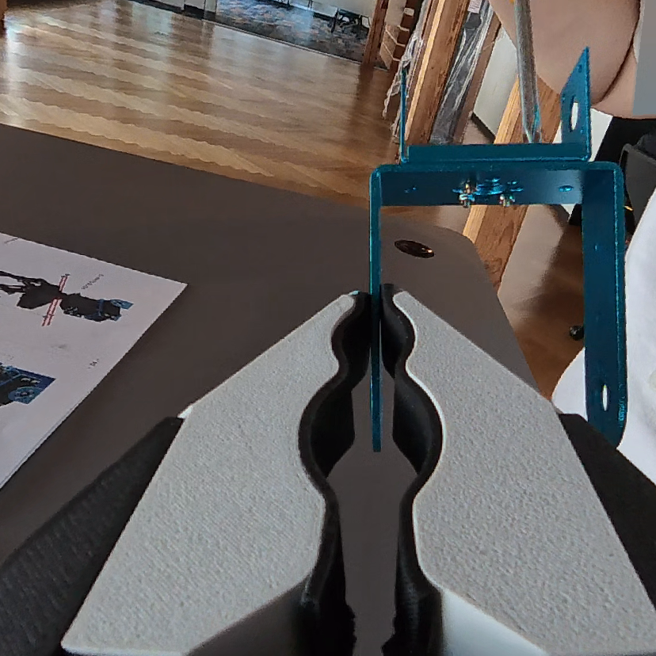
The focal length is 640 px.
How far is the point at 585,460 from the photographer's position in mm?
84

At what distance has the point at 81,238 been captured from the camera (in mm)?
432

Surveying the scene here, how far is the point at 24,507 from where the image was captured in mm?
236

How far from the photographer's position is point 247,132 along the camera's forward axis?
4.911 metres

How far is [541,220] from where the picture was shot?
4.712 meters

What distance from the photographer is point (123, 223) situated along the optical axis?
46.6cm

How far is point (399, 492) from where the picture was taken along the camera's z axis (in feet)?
0.924

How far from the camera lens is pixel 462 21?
4281 millimetres

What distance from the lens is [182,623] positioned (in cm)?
6.8

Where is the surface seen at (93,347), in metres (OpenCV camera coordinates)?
(-0.115, 0.011, 0.331)
